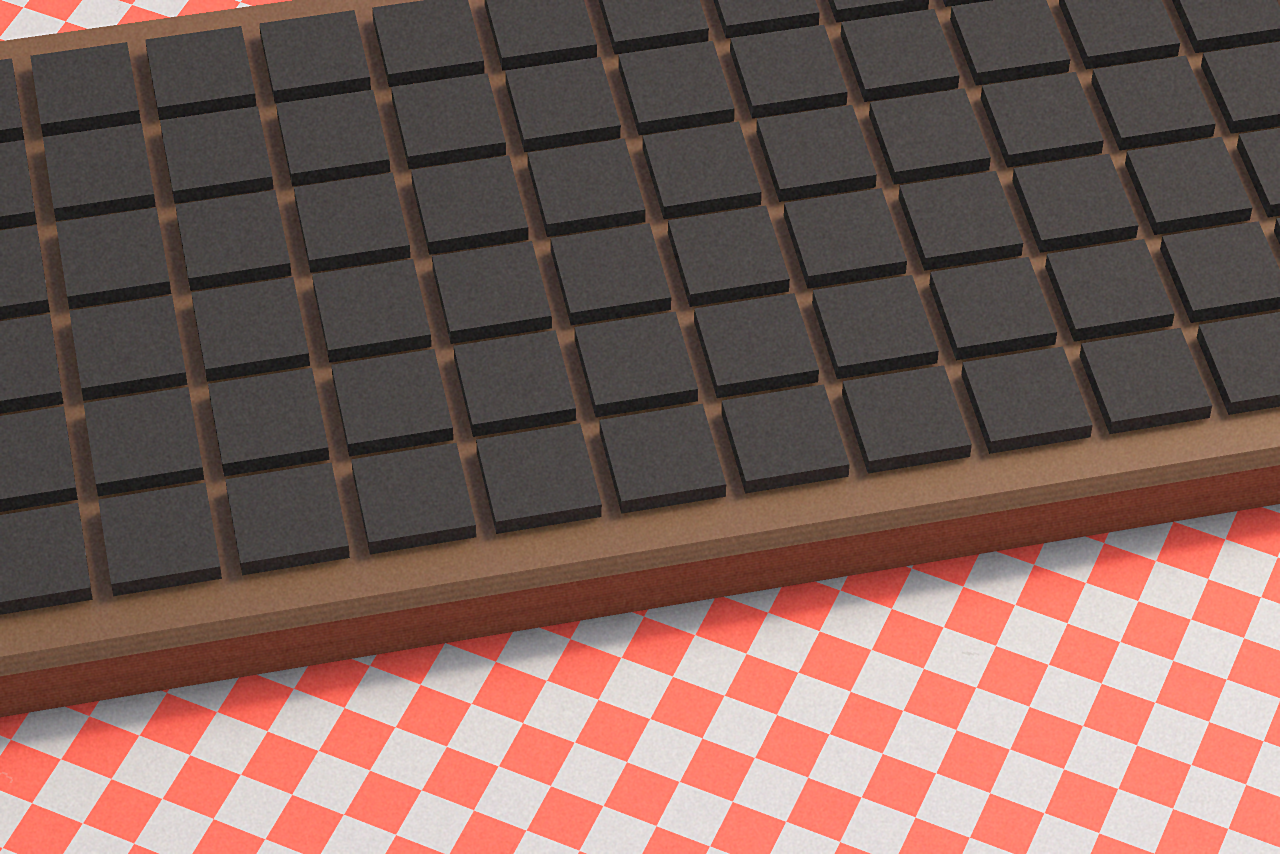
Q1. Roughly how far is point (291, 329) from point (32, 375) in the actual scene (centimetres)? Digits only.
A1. 4.0

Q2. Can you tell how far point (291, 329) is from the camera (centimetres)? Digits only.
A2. 55.7

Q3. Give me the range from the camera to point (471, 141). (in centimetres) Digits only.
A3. 58.3

